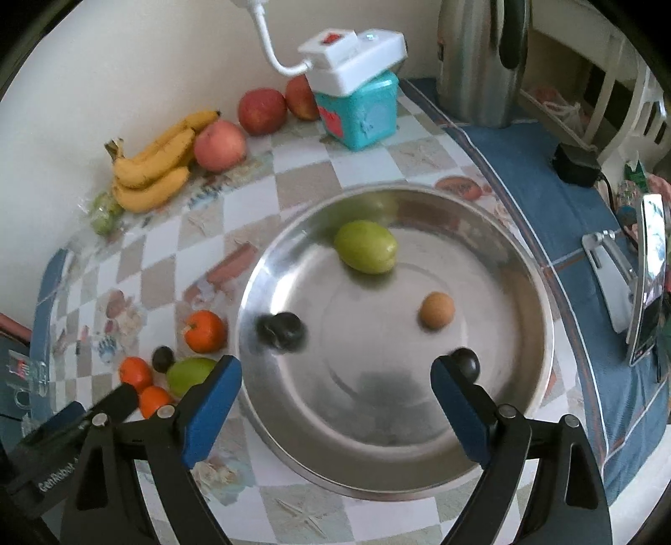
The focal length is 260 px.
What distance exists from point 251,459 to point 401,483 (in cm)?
12.0

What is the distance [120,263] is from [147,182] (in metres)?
0.13

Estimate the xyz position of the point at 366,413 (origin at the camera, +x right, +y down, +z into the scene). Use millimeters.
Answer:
(24, 92, 171)

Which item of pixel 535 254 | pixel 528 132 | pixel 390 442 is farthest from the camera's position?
pixel 528 132

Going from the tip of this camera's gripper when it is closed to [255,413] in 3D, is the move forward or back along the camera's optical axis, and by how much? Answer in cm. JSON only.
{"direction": "forward", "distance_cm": 2.4}

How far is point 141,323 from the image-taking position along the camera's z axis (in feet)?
0.79

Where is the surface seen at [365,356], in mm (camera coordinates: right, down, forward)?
(23, 51, 188)

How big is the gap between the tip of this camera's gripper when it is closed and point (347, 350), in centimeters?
6.5

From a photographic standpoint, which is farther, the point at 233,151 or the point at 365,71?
the point at 233,151

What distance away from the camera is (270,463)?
0.544ft

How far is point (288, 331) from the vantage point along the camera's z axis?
0.610 ft

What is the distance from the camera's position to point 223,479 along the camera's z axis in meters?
0.16

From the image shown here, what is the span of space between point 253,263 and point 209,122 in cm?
27.1

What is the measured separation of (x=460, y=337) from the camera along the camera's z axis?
0.18 m

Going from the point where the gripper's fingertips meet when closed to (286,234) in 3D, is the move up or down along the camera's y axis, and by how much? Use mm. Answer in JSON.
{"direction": "up", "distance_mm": 80}

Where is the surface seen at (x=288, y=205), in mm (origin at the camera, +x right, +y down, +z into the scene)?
(-48, -86, 255)

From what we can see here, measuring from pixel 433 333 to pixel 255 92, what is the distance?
0.39 metres

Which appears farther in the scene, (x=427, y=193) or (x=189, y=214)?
(x=189, y=214)

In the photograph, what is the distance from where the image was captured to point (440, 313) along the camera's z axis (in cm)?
16.8

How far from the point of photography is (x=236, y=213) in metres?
0.27

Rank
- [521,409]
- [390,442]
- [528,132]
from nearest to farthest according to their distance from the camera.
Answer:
[521,409] < [390,442] < [528,132]

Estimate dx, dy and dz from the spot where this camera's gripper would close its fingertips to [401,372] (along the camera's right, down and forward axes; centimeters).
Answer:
(4.9, 2.6, 4.9)

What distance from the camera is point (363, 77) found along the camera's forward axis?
0.18m

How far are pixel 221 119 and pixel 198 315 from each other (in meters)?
0.36

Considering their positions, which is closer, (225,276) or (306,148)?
(225,276)

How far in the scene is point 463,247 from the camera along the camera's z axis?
19.8cm

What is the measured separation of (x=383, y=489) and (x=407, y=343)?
107 millimetres
